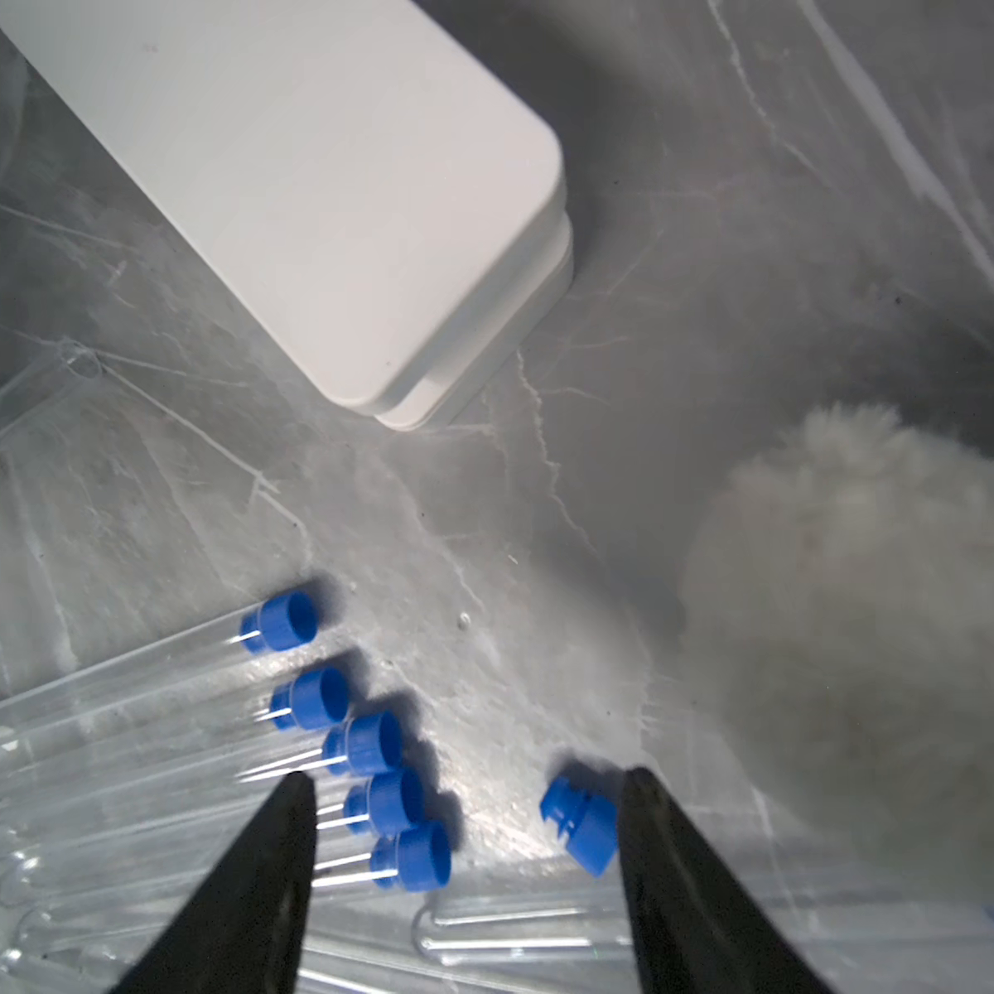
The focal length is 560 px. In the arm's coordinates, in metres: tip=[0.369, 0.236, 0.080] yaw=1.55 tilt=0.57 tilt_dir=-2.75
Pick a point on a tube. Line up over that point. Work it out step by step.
Tube: pixel (272, 626)
Going straight down, the gripper lands at: (510, 691)
Gap right in the image ≈ -0.068 m
Gap up in the image ≈ 0.016 m
Image right, in the arm's axes = (cos(yaw), sin(yaw)) = (cos(1.55), sin(1.55)) = (0.021, 1.000)
Image up, in the arm's axes = (-sin(yaw), cos(yaw)) = (-1.000, 0.021)
Move = gap right × image right + gap up × image up = -0.068 × (0.021, 1.000) + 0.016 × (-1.000, 0.021) = (-0.017, -0.068) m
Target = tip + move = (0.369, 0.236) + (-0.017, -0.068) = (0.352, 0.168) m
Length of the move = √((-0.017)² + (-0.068)²) = 0.070 m
Lined up to begin with (within 0.02 m)? 0.070 ≥ 0.02, so no
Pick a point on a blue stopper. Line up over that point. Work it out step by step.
Blue stopper: pixel (582, 813)
Going straight down, the gripper lands at: (510, 691)
Gap right in the image ≈ 0.021 m
Gap up in the image ≈ -0.025 m
Image right, in the arm's axes = (cos(yaw), sin(yaw)) = (cos(1.55), sin(1.55)) = (0.021, 1.000)
Image up, in the arm's axes = (-sin(yaw), cos(yaw)) = (-1.000, 0.021)
Move = gap right × image right + gap up × image up = 0.021 × (0.021, 1.000) + (-0.025) × (-1.000, 0.021) = (0.025, 0.020) m
Target = tip + move = (0.369, 0.236) + (0.025, 0.020) = (0.394, 0.256) m
Length of the move = √(0.025² + 0.020²) = 0.032 m
Lined up to begin with (within 0.02 m)? 0.032 ≥ 0.02, so no
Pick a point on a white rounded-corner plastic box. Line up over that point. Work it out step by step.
White rounded-corner plastic box: pixel (355, 174)
Going straight down, the gripper lands at: (510, 691)
Gap right in the image ≈ -0.022 m
Gap up in the image ≈ 0.110 m
Image right, in the arm's axes = (cos(yaw), sin(yaw)) = (cos(1.55), sin(1.55)) = (0.021, 1.000)
Image up, in the arm's axes = (-sin(yaw), cos(yaw)) = (-1.000, 0.021)
Move = gap right × image right + gap up × image up = -0.022 × (0.021, 1.000) + 0.110 × (-1.000, 0.021) = (-0.110, -0.020) m
Target = tip + move = (0.369, 0.236) + (-0.110, -0.020) = (0.259, 0.216) m
Length of the move = √((-0.110)² + (-0.020)²) = 0.112 m
Lined up to begin with (within 0.02 m)? 0.112 ≥ 0.02, so no
